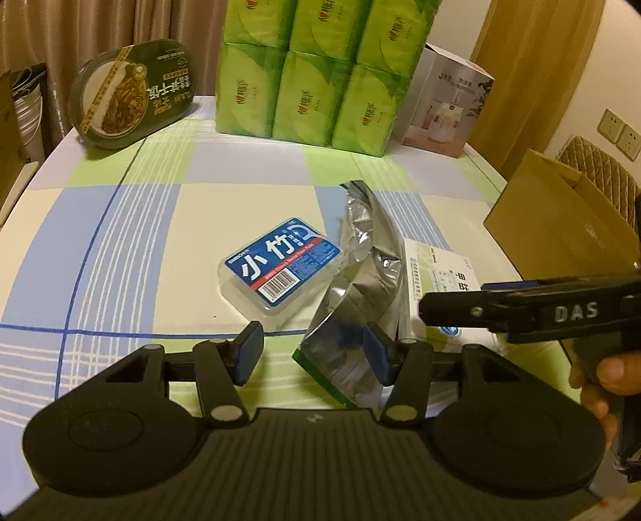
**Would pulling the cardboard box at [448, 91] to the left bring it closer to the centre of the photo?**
Yes

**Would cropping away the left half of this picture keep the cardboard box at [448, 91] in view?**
Yes

